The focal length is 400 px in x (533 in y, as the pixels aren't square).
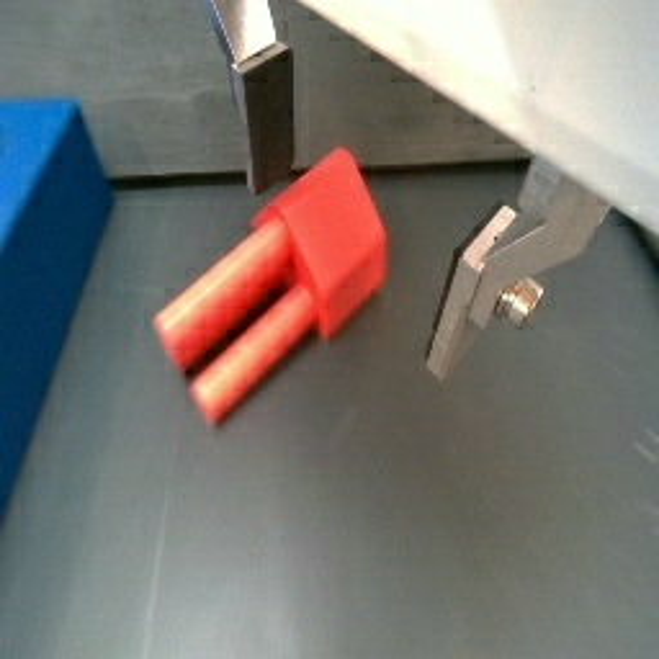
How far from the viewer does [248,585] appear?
144 millimetres

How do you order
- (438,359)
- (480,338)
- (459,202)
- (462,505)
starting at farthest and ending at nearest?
(459,202) → (480,338) → (462,505) → (438,359)

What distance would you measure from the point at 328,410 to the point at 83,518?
0.337 feet

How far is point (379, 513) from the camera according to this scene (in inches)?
6.18

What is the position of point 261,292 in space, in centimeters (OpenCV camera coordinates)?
(-2.7, -1.3, 17.9)

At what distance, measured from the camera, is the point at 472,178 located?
26.1cm

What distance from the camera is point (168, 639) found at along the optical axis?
136 millimetres

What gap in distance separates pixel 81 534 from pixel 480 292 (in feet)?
0.52

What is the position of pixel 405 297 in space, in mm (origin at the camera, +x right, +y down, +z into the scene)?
(44, -14, 212)

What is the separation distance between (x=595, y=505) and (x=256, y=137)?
168mm

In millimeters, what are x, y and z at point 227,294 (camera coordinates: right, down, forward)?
(-38, -11, 164)

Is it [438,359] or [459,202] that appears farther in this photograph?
[459,202]

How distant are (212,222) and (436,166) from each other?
0.474ft

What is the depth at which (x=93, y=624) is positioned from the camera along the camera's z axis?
13.9 centimetres

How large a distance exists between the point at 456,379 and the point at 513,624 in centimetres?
7.7

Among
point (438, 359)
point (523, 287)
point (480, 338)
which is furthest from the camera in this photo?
point (480, 338)

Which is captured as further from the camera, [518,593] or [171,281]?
[171,281]

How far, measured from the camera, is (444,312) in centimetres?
12.1

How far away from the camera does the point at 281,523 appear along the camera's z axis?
15.5 cm

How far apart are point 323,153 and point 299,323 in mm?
108

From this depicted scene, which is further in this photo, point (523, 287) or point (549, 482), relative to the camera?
point (549, 482)

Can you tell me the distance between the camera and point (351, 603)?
14.1 cm

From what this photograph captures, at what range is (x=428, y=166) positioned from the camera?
0.850 feet
